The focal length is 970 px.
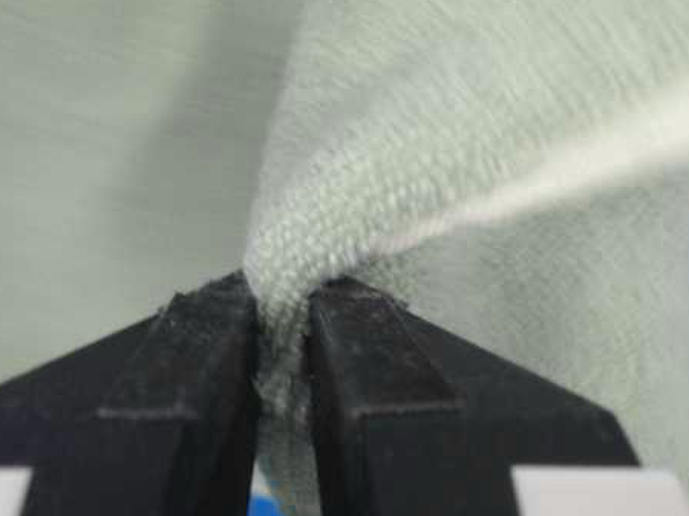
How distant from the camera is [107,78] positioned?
0.187 m

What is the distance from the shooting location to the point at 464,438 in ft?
0.303

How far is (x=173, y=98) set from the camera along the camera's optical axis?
190mm

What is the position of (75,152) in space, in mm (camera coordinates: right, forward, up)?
(-55, 198, 22)

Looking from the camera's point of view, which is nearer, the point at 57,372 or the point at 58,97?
the point at 57,372

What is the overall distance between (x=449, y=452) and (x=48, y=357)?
49 millimetres

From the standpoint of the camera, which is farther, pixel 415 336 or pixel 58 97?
pixel 58 97

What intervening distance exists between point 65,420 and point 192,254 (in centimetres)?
11.9

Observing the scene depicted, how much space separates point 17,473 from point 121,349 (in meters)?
0.029

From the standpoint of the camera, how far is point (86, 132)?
7.67 inches

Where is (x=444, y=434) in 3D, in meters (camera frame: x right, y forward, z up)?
(0.009, 0.092, -0.016)

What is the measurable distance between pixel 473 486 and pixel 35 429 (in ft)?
0.135

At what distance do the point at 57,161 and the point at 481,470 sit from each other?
5.45 inches

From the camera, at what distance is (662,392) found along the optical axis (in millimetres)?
205

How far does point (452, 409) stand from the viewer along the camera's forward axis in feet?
0.320

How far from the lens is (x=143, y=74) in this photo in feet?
0.612

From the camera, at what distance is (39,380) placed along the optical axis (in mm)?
103

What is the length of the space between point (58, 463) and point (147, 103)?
11.5cm

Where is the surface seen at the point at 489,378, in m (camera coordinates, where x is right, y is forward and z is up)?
(0.015, 0.106, -0.013)

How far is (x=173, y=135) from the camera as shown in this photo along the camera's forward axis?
19.5cm
